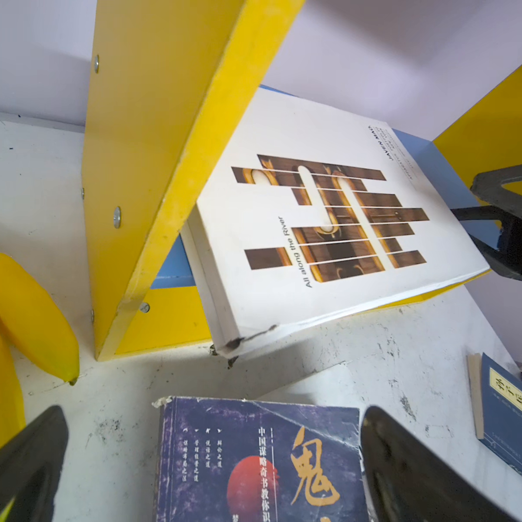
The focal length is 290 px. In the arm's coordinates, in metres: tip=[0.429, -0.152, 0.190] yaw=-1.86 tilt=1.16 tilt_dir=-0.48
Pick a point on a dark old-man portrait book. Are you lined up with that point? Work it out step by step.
Dark old-man portrait book: pixel (258, 462)
Going straight down, the gripper lands at: (125, 464)
Offset right in the image: about 0.082 m
Offset up in the image: about -0.001 m
Image right, in the arm's axes = (cos(yaw), sin(yaw)) = (cos(-1.86), sin(-1.86)) = (-0.285, -0.958)
Image up, in the arm's axes = (-sin(yaw), cos(yaw)) = (0.958, -0.285)
Move = offset right * image right + offset up * image up = 0.082 * (-0.285, -0.958) + (-0.001) * (0.958, -0.285) = (-0.024, -0.078) m
Goal = tip + move = (0.429, -0.152) + (-0.024, -0.078) = (0.405, -0.230) m
Distance to move = sqrt((-0.024)^2 + (-0.078)^2) = 0.082 m
Lined up (within 0.02 m)? 0.082 >= 0.02, so no
